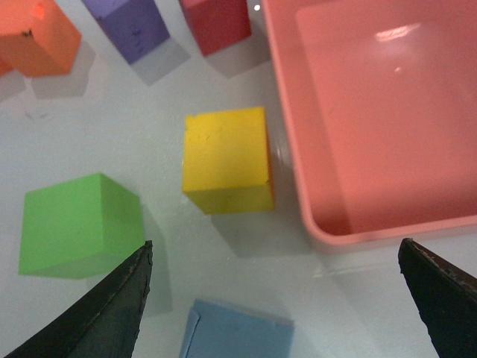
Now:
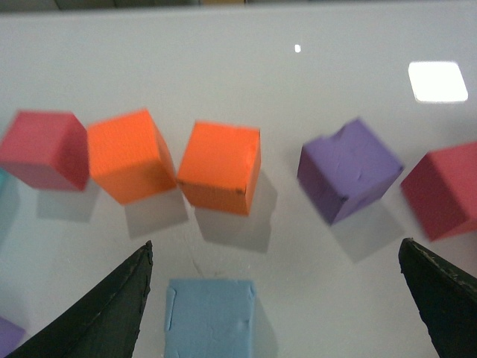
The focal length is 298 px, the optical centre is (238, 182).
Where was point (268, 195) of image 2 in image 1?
[86, 57]
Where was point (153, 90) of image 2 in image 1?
out of view
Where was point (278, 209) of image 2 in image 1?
[93, 65]
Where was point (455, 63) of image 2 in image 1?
out of view
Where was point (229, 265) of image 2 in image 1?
[54, 110]
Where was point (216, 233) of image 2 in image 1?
[46, 91]
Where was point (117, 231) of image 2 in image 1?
out of view
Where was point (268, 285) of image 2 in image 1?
[81, 115]
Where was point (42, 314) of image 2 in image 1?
out of view
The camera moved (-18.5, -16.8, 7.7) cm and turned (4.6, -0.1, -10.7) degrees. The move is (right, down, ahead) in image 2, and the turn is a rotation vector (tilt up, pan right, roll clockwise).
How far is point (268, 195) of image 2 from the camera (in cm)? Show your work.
In image 1: (86, 57)
Lens distortion: small
Without the rotation = (86, 57) rotated by (-4.6, 0.1, 10.7) degrees = (114, 59)
Disparity in x = 114 - 268 = -154 px
Pixels from centre = 114 - 238 = -124 px
Depth = (focal length × move right - pixels from centre × move ahead) / disparity = (298 × (-18.5) - (-124) × 7.7) / (-154) = (-5513 - (-954.8)) / (-154) = -4558.2 / (-154) = 29.6 cm
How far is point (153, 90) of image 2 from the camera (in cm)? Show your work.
In image 1: out of view, so can't triangulate
Depth ≈ 36.3 cm
